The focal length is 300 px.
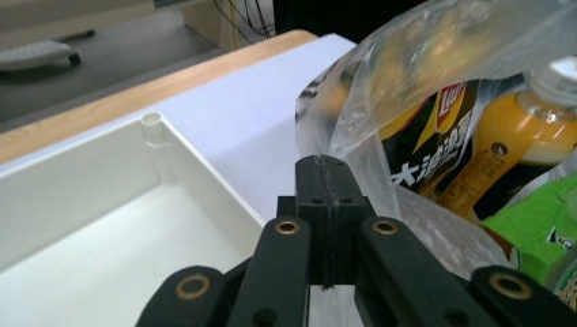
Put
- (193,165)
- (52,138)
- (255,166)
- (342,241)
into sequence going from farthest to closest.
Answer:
(52,138) > (255,166) > (193,165) > (342,241)

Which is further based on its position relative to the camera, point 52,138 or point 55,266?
point 52,138

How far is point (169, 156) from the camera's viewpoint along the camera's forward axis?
0.922ft

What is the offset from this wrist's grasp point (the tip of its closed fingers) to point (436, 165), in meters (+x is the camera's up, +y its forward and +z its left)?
(0.006, 0.100, -0.097)

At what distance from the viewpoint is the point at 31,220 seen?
0.238 meters

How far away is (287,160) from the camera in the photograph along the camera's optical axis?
13.33 inches

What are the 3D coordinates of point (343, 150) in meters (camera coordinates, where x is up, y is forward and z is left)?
(0.006, 0.144, -0.027)

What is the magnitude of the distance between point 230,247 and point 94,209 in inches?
5.20

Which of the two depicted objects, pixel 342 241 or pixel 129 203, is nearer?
pixel 342 241

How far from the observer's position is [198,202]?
29.0cm

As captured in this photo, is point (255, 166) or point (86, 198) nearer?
point (86, 198)

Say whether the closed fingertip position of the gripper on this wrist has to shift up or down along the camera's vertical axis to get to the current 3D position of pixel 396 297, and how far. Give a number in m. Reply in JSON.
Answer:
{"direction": "down", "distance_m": 0.017}

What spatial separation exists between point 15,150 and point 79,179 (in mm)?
193

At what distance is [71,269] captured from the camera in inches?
9.68

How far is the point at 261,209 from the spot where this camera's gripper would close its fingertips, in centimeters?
18.6

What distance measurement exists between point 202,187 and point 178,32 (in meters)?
1.921

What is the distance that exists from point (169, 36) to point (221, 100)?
1.699m

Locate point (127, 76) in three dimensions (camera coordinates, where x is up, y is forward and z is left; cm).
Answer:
(44.6, 151.4, 83.5)

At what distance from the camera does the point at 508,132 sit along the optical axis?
0.197 meters

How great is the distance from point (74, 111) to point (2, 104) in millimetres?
1369

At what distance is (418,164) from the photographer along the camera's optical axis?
198mm

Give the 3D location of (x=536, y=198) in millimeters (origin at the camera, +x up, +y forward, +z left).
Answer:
(-21, 173, -147)

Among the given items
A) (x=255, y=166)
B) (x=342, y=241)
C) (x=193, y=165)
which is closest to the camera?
(x=342, y=241)

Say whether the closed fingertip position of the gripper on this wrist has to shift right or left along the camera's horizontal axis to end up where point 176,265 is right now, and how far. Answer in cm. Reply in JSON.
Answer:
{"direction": "left", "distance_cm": 10.6}

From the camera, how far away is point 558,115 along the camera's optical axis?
0.601ft

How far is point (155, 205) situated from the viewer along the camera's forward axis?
0.291 m

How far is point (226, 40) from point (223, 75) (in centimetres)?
133.4
